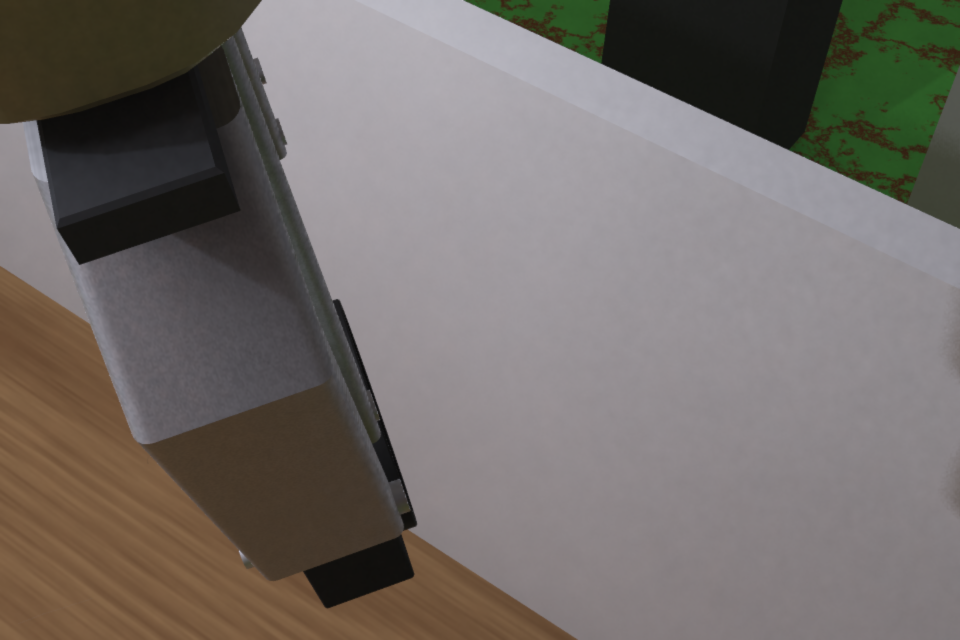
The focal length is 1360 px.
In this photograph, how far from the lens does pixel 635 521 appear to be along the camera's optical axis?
47.2cm

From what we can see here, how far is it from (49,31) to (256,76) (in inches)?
4.02

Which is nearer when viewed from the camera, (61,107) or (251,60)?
(61,107)

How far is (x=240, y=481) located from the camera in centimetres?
14.2

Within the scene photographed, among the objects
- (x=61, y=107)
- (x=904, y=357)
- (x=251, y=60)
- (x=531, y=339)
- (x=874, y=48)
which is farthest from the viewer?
(x=874, y=48)

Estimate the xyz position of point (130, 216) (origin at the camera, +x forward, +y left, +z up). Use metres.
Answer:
(0.112, 0.029, 0.009)

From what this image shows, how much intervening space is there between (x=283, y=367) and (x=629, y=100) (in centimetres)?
26.0

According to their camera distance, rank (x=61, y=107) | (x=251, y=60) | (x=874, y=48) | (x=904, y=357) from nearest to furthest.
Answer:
(x=61, y=107)
(x=251, y=60)
(x=904, y=357)
(x=874, y=48)

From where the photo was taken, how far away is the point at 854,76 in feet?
6.337

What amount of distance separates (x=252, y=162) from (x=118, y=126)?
1.3cm

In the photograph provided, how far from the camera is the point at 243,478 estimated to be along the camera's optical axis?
0.142 meters

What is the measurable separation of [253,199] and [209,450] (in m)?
0.026

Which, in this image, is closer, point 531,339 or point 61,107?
point 61,107

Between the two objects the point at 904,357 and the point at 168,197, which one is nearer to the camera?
the point at 168,197

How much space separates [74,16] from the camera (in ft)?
0.340

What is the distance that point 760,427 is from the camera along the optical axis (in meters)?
0.403

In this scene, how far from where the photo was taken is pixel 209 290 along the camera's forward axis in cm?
12.4

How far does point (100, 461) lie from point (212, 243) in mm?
497

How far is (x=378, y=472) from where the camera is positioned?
158 mm

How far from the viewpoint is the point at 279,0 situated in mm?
417

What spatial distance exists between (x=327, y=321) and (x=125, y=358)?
0.046 m

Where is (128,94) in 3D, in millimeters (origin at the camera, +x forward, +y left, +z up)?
(116, 30, 19)

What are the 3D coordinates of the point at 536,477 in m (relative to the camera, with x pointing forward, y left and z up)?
(0.493, -0.020, -0.057)
